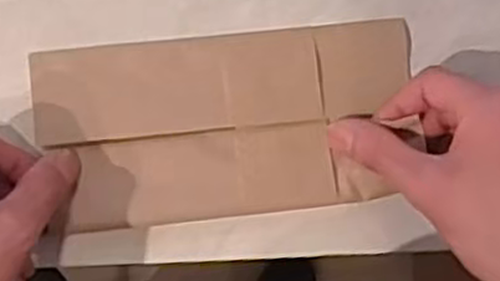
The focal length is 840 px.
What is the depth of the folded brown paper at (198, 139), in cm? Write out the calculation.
Edge pixels: (32, 113), (409, 77)
Real size: about 19.9 cm
Apparent size = sqrt((409 - 32)^2 + (113 - 77)^2) = 379 px
Depth = focal length * real size / apparent size = 840 * 19.9 / 379 = 44.1 cm
